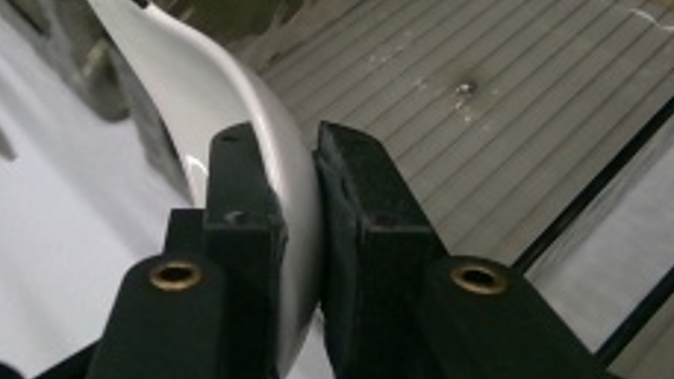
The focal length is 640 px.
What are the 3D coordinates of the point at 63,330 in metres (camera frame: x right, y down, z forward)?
(-0.099, 0.052, 0.225)

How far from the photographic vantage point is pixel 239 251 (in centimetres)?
7.3

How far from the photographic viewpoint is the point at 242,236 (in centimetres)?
7.3

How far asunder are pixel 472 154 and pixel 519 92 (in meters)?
0.04

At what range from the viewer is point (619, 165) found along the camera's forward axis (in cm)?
17.9

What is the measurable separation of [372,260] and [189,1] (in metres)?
0.19

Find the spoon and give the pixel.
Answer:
(192, 69)

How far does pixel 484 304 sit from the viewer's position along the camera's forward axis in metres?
0.07

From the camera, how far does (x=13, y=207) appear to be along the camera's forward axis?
0.25 m

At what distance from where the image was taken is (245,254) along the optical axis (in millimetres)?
73

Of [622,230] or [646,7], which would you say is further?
[646,7]

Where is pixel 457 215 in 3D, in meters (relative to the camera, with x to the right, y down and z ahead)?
(0.045, 0.009, 0.259)

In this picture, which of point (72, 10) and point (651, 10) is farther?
point (651, 10)

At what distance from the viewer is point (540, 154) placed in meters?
0.28

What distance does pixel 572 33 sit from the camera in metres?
0.32

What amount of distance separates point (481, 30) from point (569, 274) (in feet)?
0.42

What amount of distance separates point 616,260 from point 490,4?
14.2 centimetres

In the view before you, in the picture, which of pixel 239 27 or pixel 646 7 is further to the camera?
pixel 646 7
